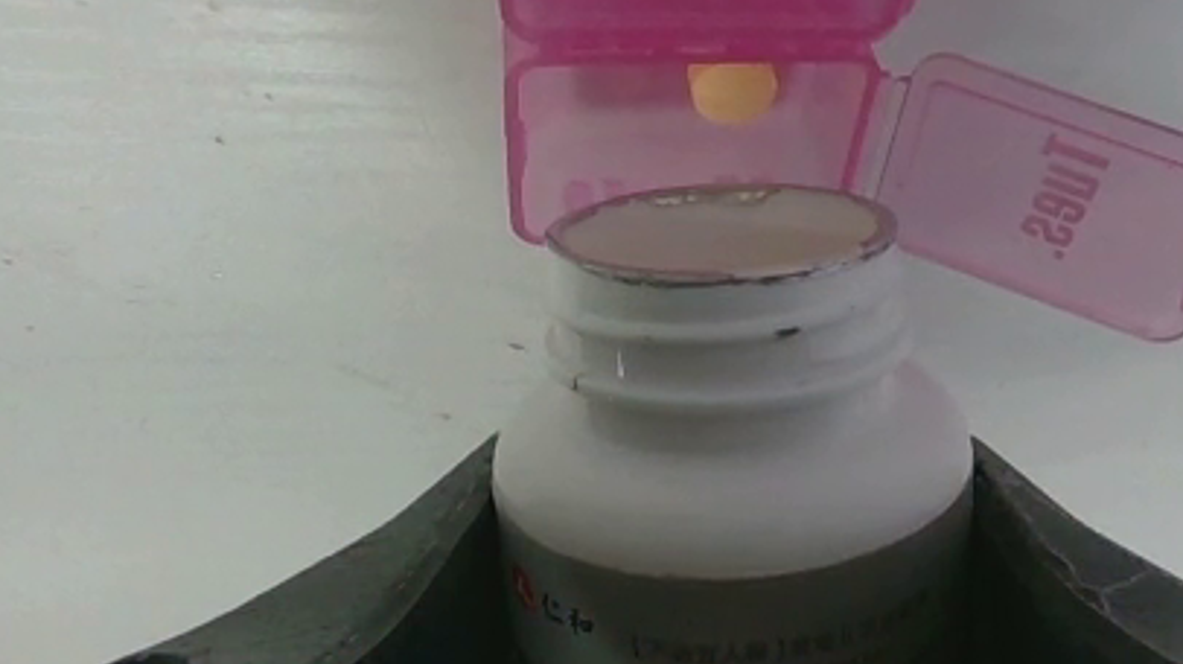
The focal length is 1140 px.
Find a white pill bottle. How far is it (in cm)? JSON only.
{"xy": [735, 476], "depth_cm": 9.9}
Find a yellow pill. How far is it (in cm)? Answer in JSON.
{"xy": [735, 91], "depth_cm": 11.2}
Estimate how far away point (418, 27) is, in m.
0.126
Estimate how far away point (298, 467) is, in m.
0.187
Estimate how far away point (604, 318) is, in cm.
9.8
